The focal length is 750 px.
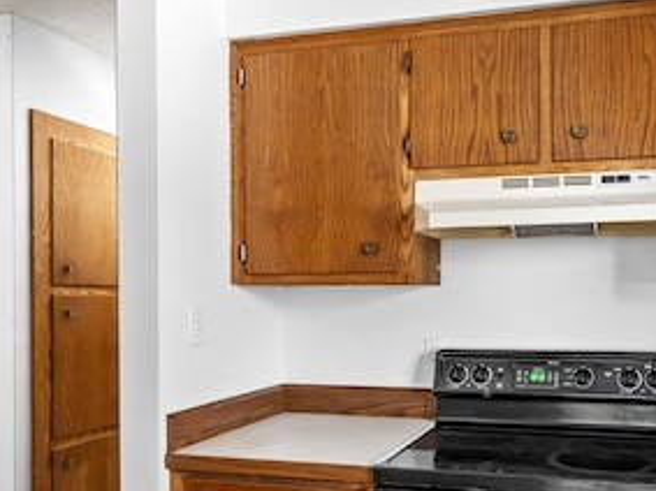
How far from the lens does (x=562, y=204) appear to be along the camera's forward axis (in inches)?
79.6

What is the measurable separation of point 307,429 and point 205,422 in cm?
32

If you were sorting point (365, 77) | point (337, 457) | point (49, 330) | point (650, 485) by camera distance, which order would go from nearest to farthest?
1. point (650, 485)
2. point (337, 457)
3. point (365, 77)
4. point (49, 330)

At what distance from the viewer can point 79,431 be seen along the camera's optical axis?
3420mm

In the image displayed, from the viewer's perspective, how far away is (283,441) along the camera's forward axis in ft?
7.26

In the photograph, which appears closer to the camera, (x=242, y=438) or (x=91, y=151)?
(x=242, y=438)

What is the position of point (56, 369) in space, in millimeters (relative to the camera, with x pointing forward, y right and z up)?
(3319, -1116, -528)

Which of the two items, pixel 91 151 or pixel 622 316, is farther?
pixel 91 151

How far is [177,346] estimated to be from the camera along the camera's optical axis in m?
2.21

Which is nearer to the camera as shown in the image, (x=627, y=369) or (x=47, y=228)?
(x=627, y=369)

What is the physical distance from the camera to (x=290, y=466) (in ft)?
6.45

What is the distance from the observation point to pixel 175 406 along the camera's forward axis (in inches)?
85.6

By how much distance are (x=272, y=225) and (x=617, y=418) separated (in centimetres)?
124

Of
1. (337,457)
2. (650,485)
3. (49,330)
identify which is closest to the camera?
(650,485)

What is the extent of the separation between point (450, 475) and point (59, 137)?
94.2 inches

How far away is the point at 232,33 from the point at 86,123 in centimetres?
132

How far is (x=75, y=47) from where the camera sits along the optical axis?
3.57 metres

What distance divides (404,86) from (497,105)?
297 millimetres

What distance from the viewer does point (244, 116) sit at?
2.54m

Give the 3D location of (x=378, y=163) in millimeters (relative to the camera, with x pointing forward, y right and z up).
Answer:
(2335, 166, 253)

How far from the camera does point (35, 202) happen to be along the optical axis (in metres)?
3.28

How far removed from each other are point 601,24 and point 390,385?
1.35 m

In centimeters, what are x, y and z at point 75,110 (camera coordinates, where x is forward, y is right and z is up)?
(355, -109, 59)
